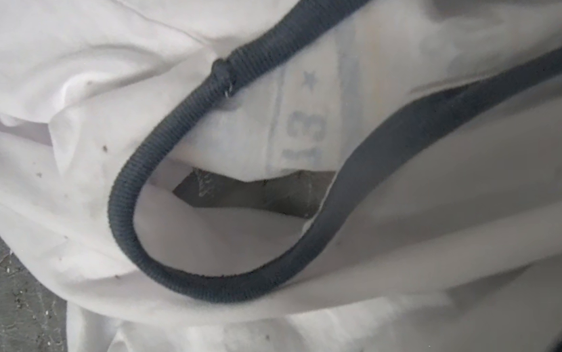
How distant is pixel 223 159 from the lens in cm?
15.5

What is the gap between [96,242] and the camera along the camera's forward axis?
0.563 ft

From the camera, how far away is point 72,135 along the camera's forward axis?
0.550ft

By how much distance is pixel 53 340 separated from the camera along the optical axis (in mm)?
226

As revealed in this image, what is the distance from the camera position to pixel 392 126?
0.129m

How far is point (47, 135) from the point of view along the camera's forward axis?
19.2cm

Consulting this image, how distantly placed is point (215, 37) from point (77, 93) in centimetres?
6.2

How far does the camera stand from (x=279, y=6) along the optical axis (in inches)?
6.07

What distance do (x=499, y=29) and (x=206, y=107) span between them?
9.1 cm

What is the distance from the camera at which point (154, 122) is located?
157mm

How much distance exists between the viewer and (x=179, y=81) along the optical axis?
0.518 ft

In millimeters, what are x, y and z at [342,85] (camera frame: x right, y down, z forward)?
(19, -25, 142)

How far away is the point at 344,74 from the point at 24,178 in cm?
13.8

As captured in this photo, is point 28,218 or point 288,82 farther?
point 28,218

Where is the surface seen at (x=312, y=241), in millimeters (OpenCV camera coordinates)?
(9, 19, 139)

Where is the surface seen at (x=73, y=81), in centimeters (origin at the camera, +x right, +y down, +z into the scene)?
(-8.1, -3.4, 18.1)

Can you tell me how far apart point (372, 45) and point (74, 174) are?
114 millimetres

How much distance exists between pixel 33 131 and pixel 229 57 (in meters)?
0.104

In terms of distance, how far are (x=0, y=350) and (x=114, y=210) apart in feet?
0.533
